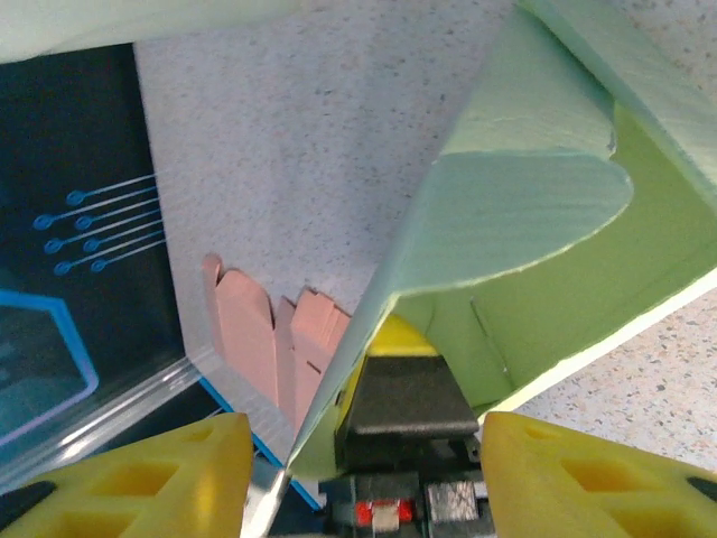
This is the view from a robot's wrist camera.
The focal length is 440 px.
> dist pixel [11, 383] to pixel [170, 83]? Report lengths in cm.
Best guess: 47.2 centimetres.
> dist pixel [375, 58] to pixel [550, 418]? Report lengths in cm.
Best guess: 24.3 centimetres.
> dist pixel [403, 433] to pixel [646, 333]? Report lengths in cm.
Best guess: 13.2 centimetres.
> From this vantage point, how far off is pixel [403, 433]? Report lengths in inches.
About 7.0 inches.
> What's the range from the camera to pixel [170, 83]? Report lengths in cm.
Estimated at 41.0 centimetres.
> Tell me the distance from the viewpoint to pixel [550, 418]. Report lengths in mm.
Maybe 277 millimetres.
